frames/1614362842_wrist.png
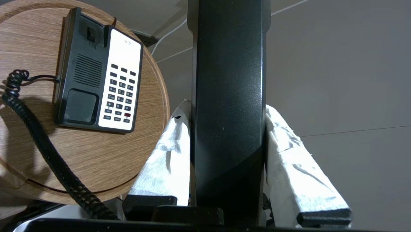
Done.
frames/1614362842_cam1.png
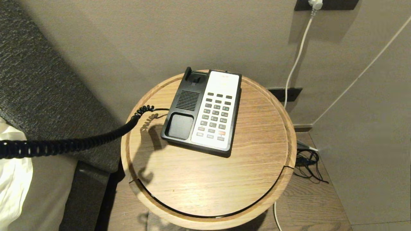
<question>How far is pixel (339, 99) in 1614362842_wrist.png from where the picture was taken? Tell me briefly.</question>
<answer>Close to 73.1 centimeters.</answer>
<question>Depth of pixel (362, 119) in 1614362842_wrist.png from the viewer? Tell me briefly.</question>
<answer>Maybe 69.4 centimeters.</answer>
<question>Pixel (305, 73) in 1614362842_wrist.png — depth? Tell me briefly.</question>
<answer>Roughly 79.5 centimeters from the viewpoint.</answer>
